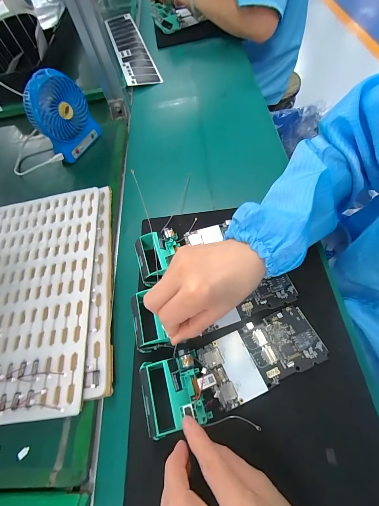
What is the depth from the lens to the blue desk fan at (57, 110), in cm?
45.8
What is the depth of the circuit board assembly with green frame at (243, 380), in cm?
26.5
